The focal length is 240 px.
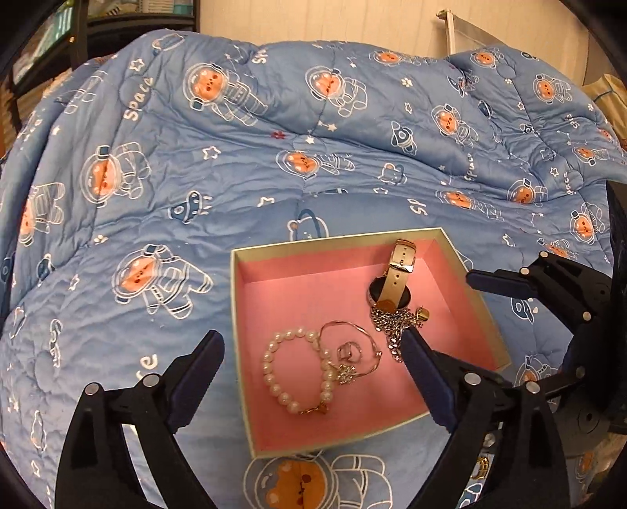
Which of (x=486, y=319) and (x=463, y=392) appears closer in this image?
(x=463, y=392)

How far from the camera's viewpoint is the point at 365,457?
0.431ft

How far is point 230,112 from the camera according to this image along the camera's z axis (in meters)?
0.288

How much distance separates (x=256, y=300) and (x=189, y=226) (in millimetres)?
129

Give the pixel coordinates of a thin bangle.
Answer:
[352, 329]

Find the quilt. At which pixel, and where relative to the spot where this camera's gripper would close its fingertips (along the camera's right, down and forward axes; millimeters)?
(234, 156), offset (-112, -190, 179)

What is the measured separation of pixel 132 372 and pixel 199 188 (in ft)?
0.782

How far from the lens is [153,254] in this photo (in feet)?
0.726

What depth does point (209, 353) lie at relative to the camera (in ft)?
0.296

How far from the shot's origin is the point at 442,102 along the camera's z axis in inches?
13.94

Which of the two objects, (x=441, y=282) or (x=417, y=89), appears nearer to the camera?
(x=441, y=282)

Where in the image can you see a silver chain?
(387, 325)

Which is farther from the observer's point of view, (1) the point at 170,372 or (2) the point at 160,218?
(2) the point at 160,218

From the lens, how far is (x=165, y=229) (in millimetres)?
245

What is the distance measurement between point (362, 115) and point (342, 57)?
13.9 cm

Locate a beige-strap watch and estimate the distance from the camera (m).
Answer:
(398,269), 0.172 m

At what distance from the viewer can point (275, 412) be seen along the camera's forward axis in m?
0.151

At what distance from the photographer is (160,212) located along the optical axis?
26.2 cm

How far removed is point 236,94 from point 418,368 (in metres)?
0.379

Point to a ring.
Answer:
[347,352]

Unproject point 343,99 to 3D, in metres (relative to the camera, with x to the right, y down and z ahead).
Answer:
(0.048, -0.260, 0.315)

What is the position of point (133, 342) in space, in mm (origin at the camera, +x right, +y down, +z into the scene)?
(-160, 69, 161)

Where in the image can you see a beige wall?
(313, 19)
